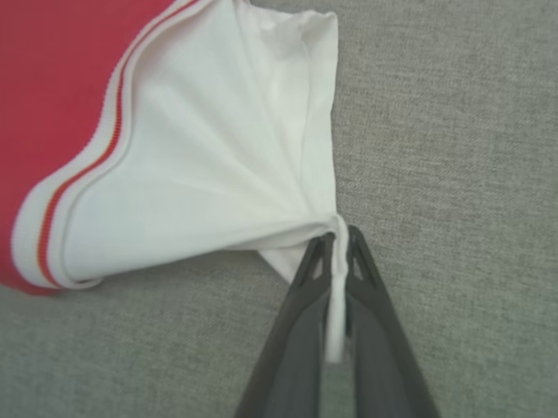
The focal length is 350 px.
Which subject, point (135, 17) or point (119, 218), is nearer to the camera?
point (119, 218)

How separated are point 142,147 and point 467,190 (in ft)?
0.407

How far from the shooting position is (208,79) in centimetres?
13.7

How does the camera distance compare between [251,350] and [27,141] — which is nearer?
[251,350]

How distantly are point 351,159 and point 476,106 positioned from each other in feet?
0.179

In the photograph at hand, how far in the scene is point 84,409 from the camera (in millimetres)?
137

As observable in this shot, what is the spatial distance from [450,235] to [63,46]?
0.181 metres

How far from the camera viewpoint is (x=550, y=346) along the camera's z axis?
0.350 feet

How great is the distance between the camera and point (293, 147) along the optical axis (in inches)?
5.10

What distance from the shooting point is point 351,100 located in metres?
0.139

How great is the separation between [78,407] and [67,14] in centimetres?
16.5

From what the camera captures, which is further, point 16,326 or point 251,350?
point 16,326

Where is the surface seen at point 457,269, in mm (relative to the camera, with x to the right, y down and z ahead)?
(64, 22, 118)

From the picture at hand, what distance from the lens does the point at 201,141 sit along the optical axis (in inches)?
5.20

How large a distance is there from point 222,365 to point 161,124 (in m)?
0.092

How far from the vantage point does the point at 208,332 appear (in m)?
0.133

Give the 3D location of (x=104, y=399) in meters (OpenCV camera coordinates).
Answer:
(-0.063, 0.070, 0.136)

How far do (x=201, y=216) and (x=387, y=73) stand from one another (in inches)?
3.70

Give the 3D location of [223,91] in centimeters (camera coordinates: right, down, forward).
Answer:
(-2.1, -4.5, 13.4)

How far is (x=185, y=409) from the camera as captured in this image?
128mm

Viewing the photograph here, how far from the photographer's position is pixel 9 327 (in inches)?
5.94
